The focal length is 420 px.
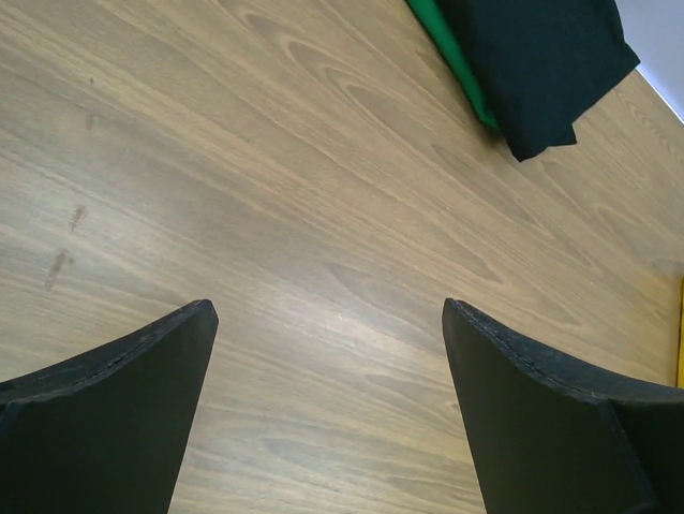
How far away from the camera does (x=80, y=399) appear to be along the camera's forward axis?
0.076m

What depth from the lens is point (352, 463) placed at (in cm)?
32.3

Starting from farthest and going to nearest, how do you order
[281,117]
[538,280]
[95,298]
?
[538,280]
[281,117]
[95,298]

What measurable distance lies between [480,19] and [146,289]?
13.82 inches

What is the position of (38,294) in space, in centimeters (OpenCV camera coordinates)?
(-17.5, 2.2, 23.9)

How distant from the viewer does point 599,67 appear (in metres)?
0.449

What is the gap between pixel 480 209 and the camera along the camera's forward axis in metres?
0.410

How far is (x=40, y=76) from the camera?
24.9 cm

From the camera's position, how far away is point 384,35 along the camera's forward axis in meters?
0.372

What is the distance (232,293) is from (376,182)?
15.1 centimetres

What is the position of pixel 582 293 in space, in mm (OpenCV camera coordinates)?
(276, 42, 475)

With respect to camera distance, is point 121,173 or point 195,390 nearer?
point 195,390

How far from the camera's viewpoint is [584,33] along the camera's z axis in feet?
1.446

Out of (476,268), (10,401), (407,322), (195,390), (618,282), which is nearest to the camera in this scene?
(10,401)

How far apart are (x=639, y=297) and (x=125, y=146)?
23.49 inches

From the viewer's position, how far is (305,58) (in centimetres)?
33.3

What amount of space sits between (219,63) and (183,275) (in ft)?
0.500

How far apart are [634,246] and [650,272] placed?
0.048 meters

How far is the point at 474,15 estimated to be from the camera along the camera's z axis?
0.364 meters

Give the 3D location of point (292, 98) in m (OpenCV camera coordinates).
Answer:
(-0.038, -0.122, 0.325)

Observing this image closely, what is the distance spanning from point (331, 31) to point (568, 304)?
37.2 centimetres

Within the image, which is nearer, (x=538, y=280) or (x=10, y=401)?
(x=10, y=401)
